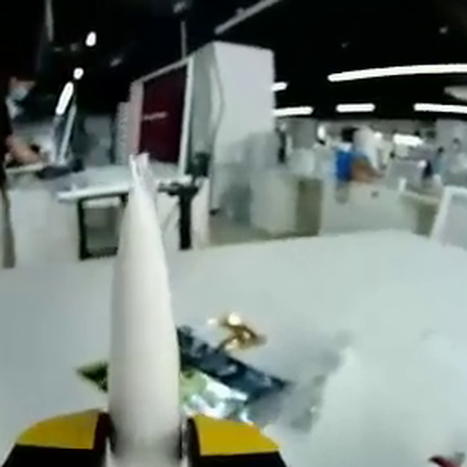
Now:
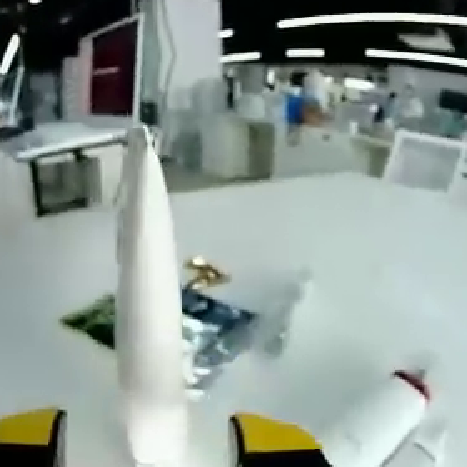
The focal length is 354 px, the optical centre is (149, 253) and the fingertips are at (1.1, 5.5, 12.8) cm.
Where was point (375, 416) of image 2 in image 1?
out of view
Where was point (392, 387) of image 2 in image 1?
out of view
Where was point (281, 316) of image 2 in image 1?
[315, 386]
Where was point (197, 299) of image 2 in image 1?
[227, 362]
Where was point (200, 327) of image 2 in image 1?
[226, 393]
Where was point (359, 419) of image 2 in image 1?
out of view
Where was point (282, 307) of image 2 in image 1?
[317, 377]
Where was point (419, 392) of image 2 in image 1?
out of view
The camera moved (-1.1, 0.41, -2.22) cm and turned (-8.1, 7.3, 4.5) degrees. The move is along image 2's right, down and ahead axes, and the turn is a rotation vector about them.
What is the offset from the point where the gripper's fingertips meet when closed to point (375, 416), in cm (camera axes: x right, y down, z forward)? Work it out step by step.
Match in image 1: out of view, so can't triangulate
Estimated depth ≈ 15.8 cm
Right of the camera ≈ 13.0 cm
Down from the camera ≈ 9.5 cm
From the fingertips = (right, down, depth) - fingertips = (13.0, 9.5, 15.8) - (1.1, 5.5, 12.8) = (11.9, 4.0, 3.0) cm
Between the fingers? no
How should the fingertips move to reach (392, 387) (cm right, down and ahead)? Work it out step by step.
Match in image 1: out of view, so can't triangulate
Estimated depth ≈ 17.5 cm
Right of the camera ≈ 15.5 cm
Down from the camera ≈ 8.6 cm
From the fingertips = (right, down, depth) - fingertips = (15.5, 8.6, 17.5) - (1.1, 5.5, 12.8) = (14.4, 3.1, 4.7) cm
Between the fingers? no
